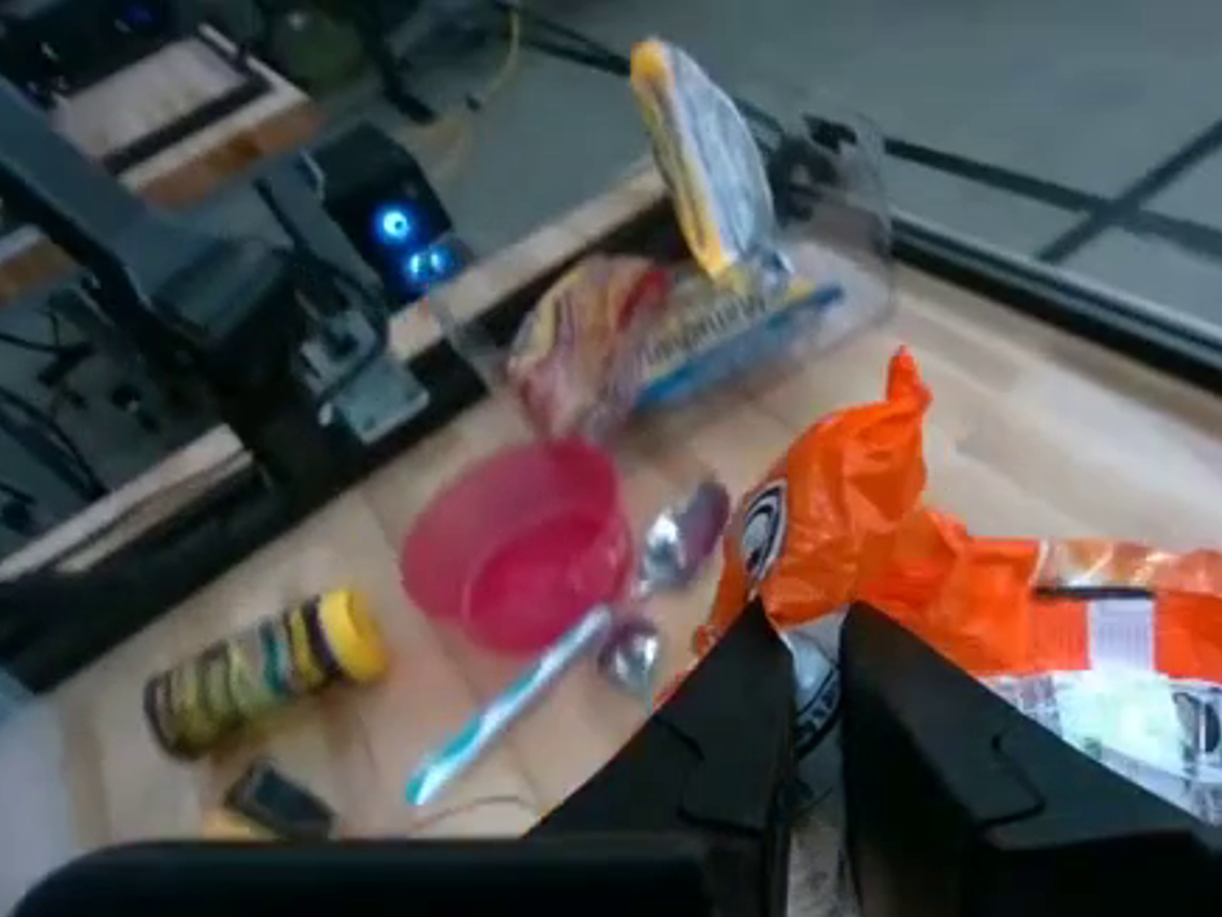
The width of the pink bowl is 12 centimeters.
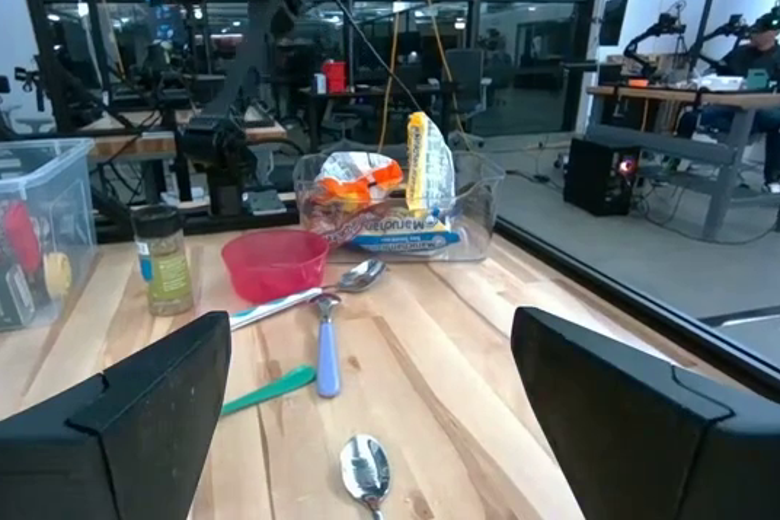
The width of the black-lidded spice jar is 4 centimeters.
